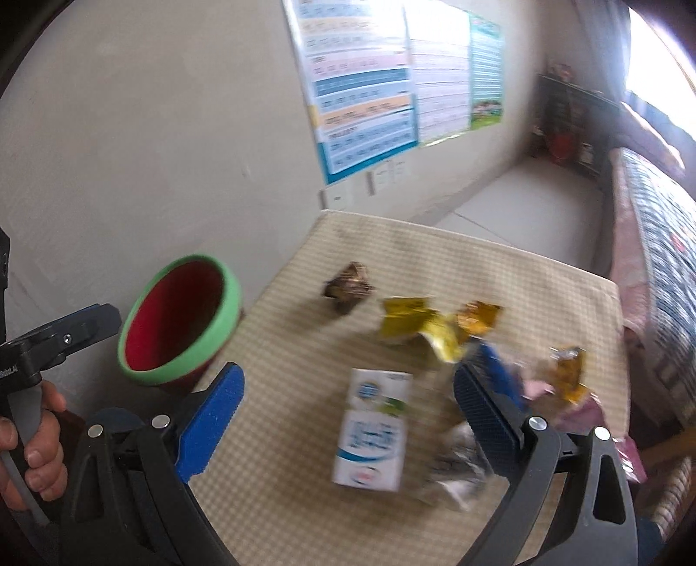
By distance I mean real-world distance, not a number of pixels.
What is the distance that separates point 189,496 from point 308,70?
2.244 ft

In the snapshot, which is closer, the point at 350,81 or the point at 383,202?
the point at 350,81

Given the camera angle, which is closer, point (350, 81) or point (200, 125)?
point (200, 125)

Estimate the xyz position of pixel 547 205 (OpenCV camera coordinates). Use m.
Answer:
(1.122, -0.499, 1.143)

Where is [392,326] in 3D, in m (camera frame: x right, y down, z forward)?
(0.046, 0.034, 0.274)

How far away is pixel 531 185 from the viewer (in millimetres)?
1280

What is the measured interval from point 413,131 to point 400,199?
0.833 ft

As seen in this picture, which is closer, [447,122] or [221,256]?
[221,256]

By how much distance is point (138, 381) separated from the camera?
0.857ft

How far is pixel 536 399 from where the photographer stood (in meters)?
0.200

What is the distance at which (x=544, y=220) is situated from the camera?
1.065 meters

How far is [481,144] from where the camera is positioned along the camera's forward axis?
1.052 metres

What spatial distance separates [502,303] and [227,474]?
384 millimetres

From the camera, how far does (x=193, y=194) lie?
462 mm

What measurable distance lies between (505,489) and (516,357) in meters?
0.148

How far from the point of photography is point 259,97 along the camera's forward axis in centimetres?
42.5

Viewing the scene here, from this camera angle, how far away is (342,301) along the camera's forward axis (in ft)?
1.017

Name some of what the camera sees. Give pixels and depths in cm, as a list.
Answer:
- brown wrapper [348,287]: 31.0 cm
- yellow wrapper [413,327]: 26.7 cm
- checked tablecloth [279,375]: 28.9 cm
